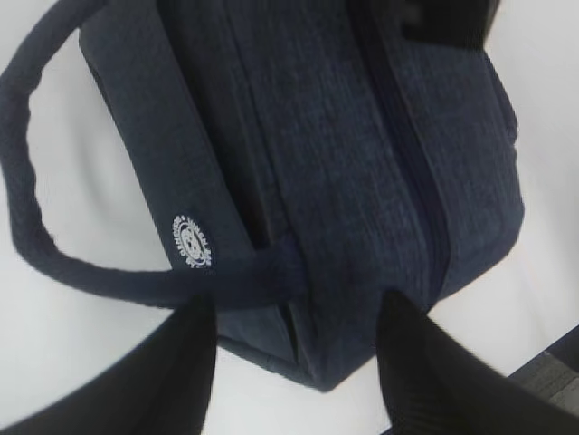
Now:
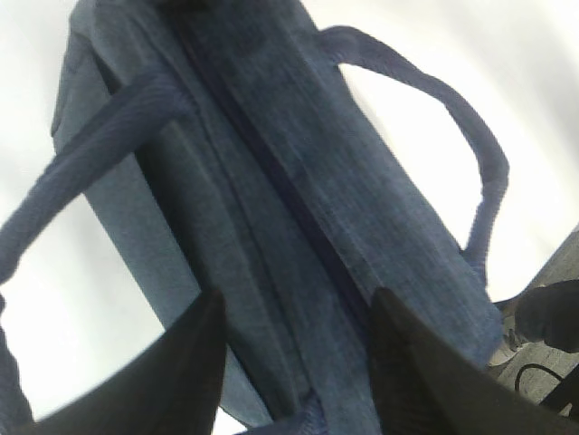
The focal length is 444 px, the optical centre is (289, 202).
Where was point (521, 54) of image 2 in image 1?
[560, 144]
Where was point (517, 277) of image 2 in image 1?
[504, 357]
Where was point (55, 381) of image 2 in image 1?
[24, 303]
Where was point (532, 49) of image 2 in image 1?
[571, 142]
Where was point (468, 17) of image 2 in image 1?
[520, 93]
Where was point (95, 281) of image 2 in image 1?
[99, 216]
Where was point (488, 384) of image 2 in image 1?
on the gripper
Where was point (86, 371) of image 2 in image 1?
[58, 302]
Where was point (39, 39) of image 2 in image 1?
out of view
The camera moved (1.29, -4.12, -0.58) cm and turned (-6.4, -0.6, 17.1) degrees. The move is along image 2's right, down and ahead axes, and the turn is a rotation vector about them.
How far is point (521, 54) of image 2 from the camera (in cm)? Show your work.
Match in image 1: (560, 144)
Lens distortion: small
Corrected for the turn = (560, 144) rotated by (6.4, 0.6, -17.1) degrees = (537, 11)
Parallax in y = 11 − 54 = -43 px
Pixels from centre = 11 − 202 = -191 px
Depth = (focal length × move down − pixels from centre × move ahead) / parallax = (444 × (-4.12) − (-191) × (-0.58)) / (-43) = (-1829.28 − 110.78) / (-43) = -1940.06 / (-43) = 45.1 cm
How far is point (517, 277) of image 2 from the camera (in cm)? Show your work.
Match in image 1: (504, 357)
Lens distortion: small
Corrected for the turn = (504, 357) rotated by (6.4, 0.6, -17.1) degrees = (533, 236)
Parallax in y = 236 − 277 = -41 px
Pixels from centre = 236 − 202 = 34 px
Depth = (focal length × move down − pixels from centre × move ahead) / parallax = (444 × (-4.12) − 34 × (-0.58)) / (-41) = (-1829.28 − (-19.72)) / (-41) = -1809.56 / (-41) = 44.1 cm
